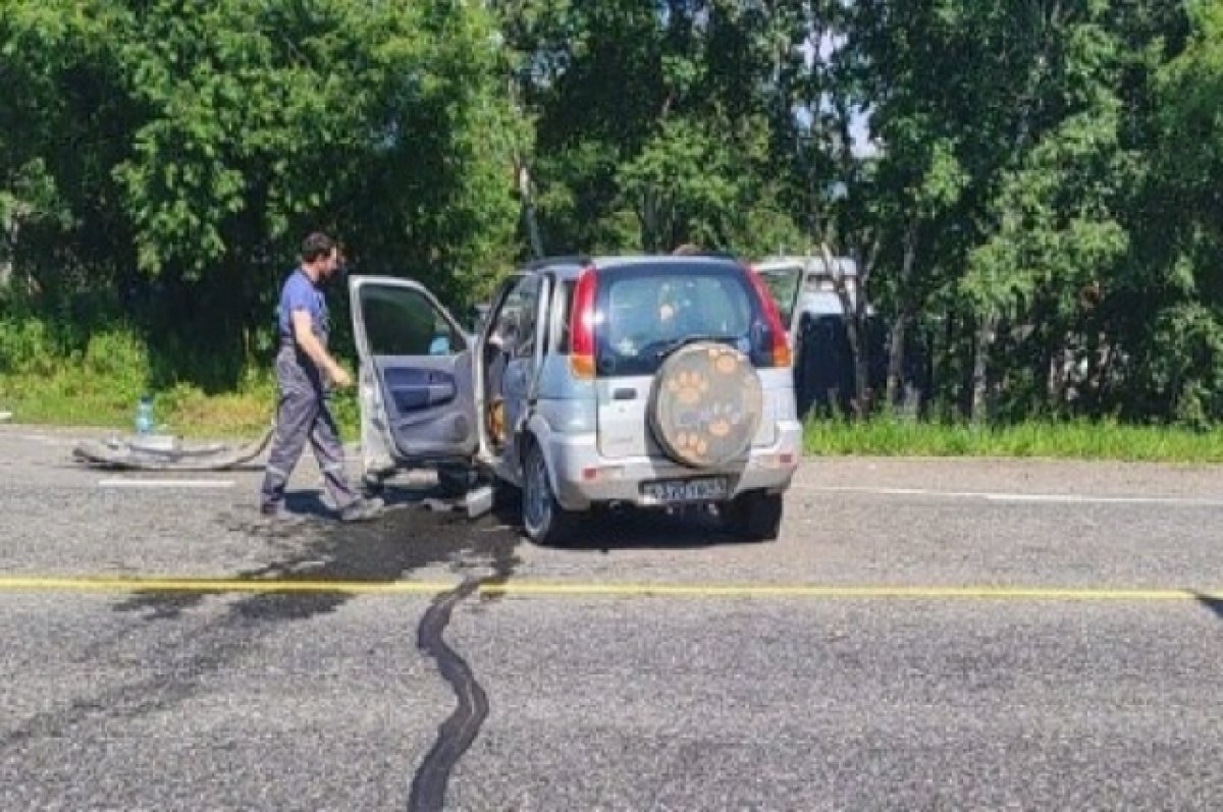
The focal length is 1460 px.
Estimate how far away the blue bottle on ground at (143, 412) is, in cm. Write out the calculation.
Edges: (144, 396), (144, 434)
Real size ≈ 39.0 cm
Apparent size = 434 - 396 = 38 px
Distance = focal length * real size / apparent size = 1460 * 39.0 / 38 = 1498.4 cm
